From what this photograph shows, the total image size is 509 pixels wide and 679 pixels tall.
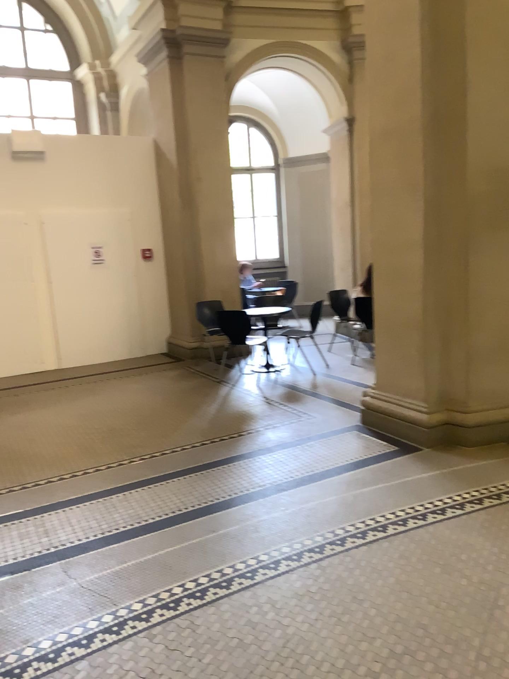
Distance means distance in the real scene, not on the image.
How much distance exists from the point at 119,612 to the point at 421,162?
10.6 ft

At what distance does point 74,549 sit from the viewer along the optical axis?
9.37 ft

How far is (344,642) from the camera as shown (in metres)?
2.07

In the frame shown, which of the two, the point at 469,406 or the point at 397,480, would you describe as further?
the point at 469,406

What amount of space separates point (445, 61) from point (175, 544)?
11.1 ft

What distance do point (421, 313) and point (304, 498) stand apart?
1.55m

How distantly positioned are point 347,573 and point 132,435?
2.55 metres

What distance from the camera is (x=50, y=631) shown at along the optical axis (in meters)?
2.24

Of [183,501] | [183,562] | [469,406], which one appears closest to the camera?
[183,562]

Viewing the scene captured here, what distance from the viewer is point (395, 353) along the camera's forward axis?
425 cm

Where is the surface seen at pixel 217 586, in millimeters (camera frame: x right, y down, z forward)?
(-166, 1082, 2465)

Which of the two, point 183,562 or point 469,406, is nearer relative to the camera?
point 183,562

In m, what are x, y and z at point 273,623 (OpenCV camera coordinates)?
(0.07, 1.11, 2.20)

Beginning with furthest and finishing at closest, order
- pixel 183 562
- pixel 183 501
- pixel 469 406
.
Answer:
pixel 469 406 > pixel 183 501 > pixel 183 562

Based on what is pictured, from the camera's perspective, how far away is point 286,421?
4.71m

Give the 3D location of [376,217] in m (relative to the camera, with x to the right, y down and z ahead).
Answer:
(0.89, -0.89, 4.19)

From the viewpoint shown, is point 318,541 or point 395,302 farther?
point 395,302

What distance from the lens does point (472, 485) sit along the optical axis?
10.8ft

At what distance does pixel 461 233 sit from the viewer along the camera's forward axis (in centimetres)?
382

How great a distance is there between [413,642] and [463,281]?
8.15 ft

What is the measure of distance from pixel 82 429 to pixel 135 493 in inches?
60.3

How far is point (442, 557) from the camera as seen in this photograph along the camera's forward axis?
2574 mm

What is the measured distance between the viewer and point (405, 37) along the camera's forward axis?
3727 mm
